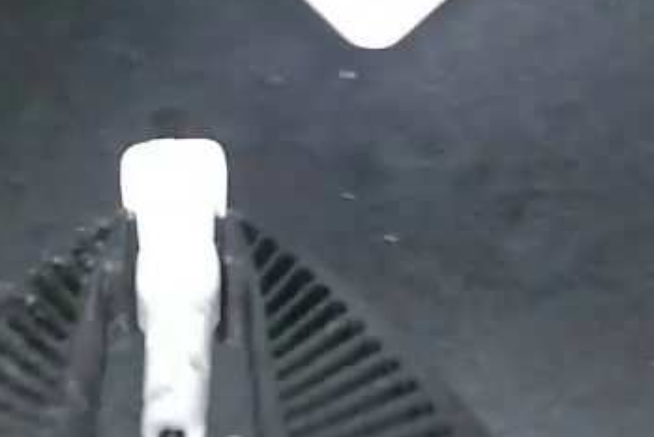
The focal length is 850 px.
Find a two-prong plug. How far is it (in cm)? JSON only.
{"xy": [175, 182], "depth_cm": 12.8}
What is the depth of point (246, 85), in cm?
14.4
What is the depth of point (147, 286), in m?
0.119
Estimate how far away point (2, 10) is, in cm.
14.0
